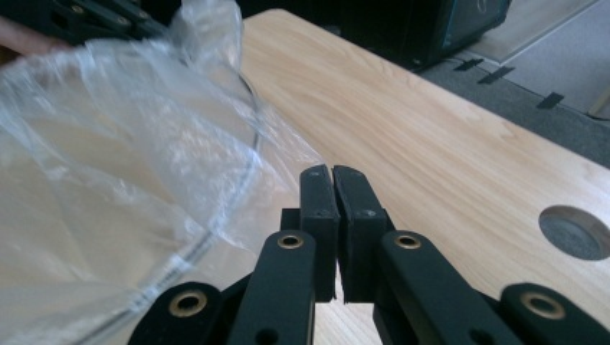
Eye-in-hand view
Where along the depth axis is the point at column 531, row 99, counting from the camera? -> About 130.3 centimeters.
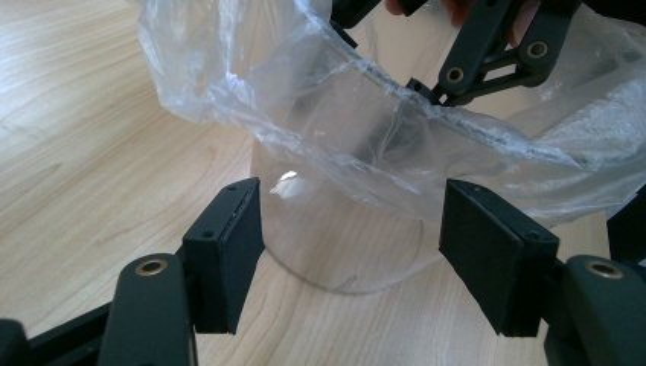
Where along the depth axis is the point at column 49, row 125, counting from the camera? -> About 21.9 centimeters.
